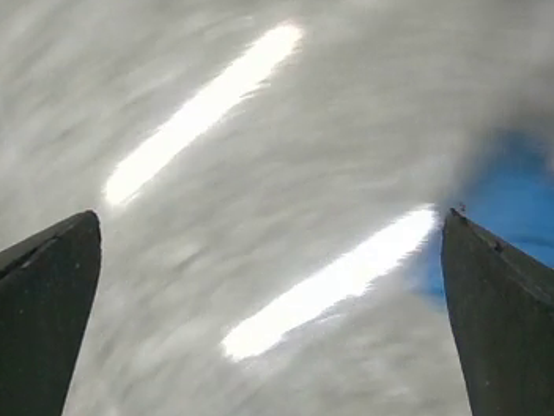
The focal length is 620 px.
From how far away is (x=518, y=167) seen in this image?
0.258 m

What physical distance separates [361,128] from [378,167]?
20mm

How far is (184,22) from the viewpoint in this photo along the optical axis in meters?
0.281

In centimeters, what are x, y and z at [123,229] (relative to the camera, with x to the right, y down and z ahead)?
(-8.1, 1.1, 33.2)

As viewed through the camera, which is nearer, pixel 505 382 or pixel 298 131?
pixel 505 382

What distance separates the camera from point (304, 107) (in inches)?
10.94

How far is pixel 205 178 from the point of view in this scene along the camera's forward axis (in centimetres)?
30.6

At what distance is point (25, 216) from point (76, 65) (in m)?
0.096

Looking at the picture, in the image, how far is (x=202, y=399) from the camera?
1.170 feet

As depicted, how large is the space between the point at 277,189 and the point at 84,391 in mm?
187

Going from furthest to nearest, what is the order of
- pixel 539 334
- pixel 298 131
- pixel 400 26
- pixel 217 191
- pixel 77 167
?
pixel 77 167, pixel 217 191, pixel 298 131, pixel 400 26, pixel 539 334

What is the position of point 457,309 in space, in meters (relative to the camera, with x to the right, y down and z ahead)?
(0.039, 0.022, 0.135)

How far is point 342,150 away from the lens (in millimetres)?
280

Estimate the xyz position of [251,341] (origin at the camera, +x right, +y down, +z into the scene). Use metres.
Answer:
(-0.013, 0.069, 0.332)

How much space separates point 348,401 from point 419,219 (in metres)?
0.108

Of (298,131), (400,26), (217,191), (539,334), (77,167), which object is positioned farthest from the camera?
(77,167)

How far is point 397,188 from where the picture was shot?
0.912 ft

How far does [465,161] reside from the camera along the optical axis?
0.868 ft

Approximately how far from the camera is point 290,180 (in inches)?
11.53

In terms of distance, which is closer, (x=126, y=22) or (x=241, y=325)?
(x=126, y=22)

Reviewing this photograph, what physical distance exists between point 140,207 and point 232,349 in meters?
0.090

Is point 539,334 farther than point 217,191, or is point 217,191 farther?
point 217,191

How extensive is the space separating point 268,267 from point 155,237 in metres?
0.063
